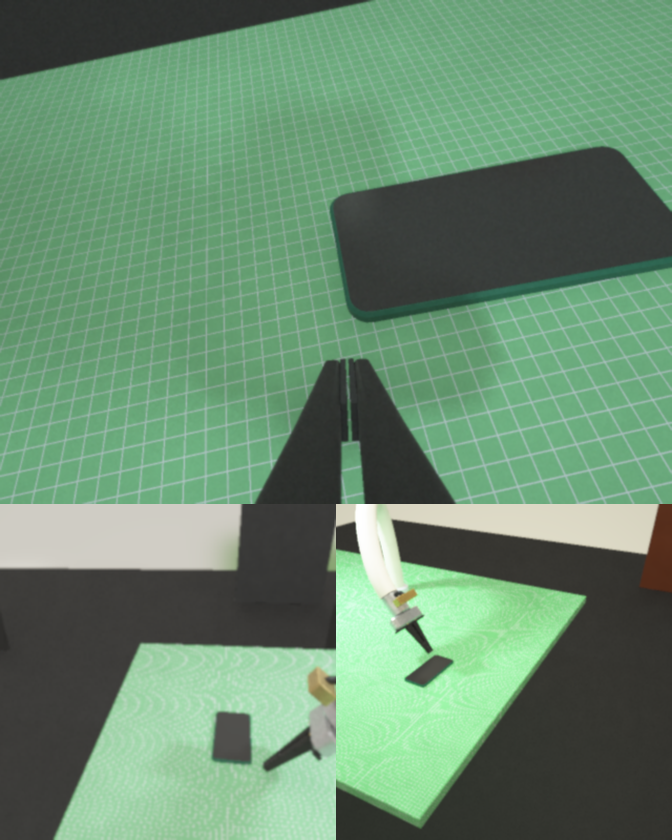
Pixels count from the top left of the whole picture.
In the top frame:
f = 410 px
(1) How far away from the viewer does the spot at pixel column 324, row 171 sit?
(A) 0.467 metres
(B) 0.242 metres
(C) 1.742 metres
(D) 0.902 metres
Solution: B
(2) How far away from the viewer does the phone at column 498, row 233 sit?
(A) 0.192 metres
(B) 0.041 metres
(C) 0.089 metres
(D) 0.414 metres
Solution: A
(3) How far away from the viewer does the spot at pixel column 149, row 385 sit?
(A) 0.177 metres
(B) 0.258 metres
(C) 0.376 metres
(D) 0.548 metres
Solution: A
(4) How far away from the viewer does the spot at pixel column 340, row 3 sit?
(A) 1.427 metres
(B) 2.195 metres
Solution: B
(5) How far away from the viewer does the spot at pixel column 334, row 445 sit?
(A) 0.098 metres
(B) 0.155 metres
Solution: A
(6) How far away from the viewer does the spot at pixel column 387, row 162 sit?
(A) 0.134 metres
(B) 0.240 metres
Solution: B
